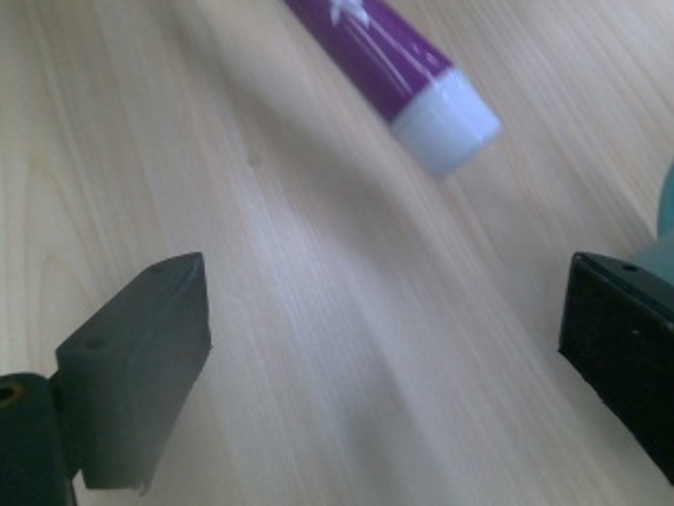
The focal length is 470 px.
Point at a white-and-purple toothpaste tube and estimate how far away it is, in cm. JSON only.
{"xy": [416, 88], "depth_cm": 13.7}
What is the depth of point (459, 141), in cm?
14.0
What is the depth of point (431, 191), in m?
0.200
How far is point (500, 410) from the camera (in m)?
0.166
